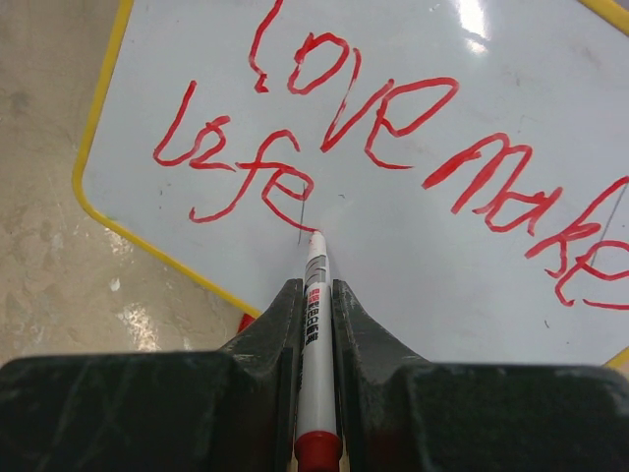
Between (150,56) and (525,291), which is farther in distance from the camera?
(525,291)

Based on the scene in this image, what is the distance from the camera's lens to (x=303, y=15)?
0.150 m

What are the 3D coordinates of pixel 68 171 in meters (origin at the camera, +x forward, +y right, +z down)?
(0.329, -0.219, -0.061)

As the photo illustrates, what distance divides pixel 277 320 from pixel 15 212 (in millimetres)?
327

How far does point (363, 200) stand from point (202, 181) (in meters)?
0.079

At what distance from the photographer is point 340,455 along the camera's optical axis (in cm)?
7.6

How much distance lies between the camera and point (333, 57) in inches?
6.13

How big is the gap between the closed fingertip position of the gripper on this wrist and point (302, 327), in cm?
3.9

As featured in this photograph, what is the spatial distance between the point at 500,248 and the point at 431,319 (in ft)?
0.169

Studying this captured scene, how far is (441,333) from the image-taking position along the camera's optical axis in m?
0.208

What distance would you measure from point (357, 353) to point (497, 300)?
141mm

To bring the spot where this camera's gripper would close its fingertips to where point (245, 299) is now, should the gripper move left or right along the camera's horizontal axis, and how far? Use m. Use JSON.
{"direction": "left", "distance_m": 0.040}

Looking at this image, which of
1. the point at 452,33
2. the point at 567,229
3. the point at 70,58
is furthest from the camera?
the point at 70,58

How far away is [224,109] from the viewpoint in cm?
17.3

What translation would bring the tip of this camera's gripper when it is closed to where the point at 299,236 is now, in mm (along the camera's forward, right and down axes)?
(47, -10, -21)

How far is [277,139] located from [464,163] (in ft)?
0.282

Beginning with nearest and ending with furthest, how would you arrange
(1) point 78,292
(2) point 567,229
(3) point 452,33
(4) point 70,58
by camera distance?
(3) point 452,33 < (2) point 567,229 < (1) point 78,292 < (4) point 70,58

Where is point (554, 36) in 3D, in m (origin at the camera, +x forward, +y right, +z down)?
(0.142, 0.086, -0.076)

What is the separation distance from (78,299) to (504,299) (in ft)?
1.034

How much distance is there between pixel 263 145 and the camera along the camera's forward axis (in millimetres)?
181

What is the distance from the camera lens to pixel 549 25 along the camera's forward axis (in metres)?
0.141

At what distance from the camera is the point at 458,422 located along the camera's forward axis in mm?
31

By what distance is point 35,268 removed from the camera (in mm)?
311

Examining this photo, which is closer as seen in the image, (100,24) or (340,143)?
(340,143)

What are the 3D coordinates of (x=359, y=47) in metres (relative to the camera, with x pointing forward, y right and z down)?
(0.153, 0.015, -0.077)

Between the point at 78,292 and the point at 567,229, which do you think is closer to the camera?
the point at 567,229

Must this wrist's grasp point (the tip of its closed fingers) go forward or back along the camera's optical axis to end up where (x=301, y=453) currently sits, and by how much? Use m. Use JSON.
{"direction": "back", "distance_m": 0.075}
